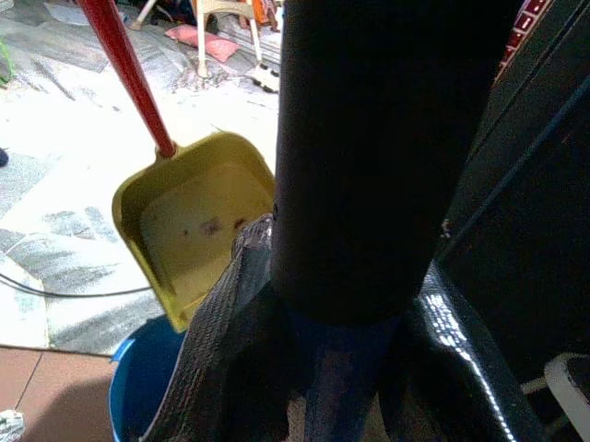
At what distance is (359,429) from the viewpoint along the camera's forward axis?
7.6 cm

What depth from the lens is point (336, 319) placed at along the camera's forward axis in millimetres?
58

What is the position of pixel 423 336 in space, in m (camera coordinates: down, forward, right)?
(0.019, 0.057, 0.020)

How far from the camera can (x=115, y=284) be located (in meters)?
0.96

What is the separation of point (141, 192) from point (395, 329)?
568mm

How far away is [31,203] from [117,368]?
73.6 centimetres

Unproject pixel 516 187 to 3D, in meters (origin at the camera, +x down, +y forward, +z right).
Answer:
(-0.047, 0.608, 0.365)

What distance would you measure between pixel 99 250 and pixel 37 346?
11.36 inches

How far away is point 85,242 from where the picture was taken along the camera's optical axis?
3.371ft

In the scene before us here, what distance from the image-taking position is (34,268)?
92.5cm

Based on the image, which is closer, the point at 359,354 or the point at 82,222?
the point at 359,354

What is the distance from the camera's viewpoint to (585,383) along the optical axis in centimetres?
64.5

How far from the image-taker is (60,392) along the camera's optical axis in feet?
2.49

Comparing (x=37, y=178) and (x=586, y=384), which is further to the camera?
(x=37, y=178)

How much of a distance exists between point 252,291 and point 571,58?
1.978 feet

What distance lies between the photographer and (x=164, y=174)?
555 mm

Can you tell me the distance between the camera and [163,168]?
53.8 cm

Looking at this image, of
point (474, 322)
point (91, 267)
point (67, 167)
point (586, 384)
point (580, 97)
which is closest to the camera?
point (474, 322)

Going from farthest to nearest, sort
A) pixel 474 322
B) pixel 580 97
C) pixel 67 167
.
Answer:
pixel 67 167
pixel 580 97
pixel 474 322

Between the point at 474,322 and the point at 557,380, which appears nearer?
the point at 474,322

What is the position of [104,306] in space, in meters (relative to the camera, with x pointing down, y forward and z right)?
(0.220, 0.911, -0.458)

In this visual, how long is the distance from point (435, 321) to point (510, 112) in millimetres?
580

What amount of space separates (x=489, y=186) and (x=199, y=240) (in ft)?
1.59
